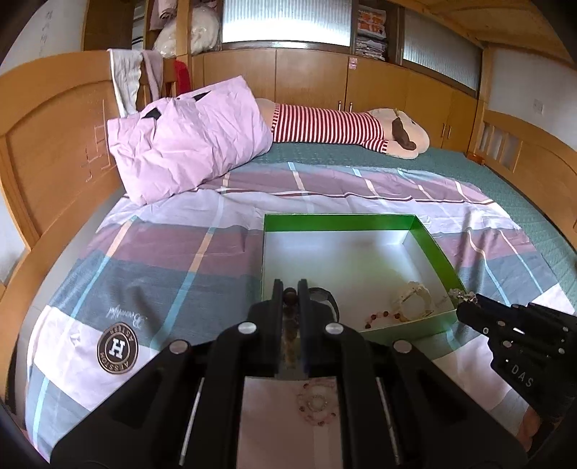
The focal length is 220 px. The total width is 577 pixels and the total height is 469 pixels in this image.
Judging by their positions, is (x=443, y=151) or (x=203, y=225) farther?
(x=443, y=151)

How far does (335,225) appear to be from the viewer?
14.40 inches

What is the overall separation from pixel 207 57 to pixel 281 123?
0.594 m

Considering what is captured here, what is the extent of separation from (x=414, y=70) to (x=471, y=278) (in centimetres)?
129.3

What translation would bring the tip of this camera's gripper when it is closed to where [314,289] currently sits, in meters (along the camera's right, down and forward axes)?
(0.034, 0.045, 0.155)

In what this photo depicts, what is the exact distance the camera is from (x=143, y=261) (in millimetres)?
347

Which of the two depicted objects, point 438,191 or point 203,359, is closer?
point 203,359

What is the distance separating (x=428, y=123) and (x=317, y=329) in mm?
1539

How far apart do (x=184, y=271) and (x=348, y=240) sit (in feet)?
0.951

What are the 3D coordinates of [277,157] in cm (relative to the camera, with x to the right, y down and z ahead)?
(-4.1, -26.2, 77.7)

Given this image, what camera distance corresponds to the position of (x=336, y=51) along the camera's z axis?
36.33 inches

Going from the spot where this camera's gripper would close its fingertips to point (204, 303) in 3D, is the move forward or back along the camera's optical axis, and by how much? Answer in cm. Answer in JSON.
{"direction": "forward", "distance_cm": 16.3}

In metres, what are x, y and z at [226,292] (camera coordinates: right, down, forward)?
(-0.092, 0.094, 0.312)

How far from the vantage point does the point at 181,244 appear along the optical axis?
1.285 ft

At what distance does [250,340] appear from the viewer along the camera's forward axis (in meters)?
0.071

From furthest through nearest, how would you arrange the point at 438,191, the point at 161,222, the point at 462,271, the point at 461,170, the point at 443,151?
1. the point at 443,151
2. the point at 461,170
3. the point at 438,191
4. the point at 161,222
5. the point at 462,271

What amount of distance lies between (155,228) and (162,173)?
16.2cm

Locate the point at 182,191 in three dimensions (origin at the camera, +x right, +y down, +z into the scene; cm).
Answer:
(-28.2, -10.2, 53.8)

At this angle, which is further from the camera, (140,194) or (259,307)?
(140,194)

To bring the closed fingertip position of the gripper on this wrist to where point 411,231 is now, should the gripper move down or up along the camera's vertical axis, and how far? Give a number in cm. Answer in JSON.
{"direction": "up", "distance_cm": 3.1}

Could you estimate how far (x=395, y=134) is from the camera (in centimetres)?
86.8

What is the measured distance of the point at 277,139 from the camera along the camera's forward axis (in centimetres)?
90.4

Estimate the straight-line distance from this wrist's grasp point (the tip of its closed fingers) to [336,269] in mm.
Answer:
241

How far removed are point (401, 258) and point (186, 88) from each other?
1.152 m

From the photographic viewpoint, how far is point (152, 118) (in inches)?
19.69

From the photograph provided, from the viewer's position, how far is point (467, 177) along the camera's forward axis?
812 millimetres

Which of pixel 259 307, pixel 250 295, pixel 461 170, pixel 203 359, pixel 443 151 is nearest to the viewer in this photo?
pixel 203 359
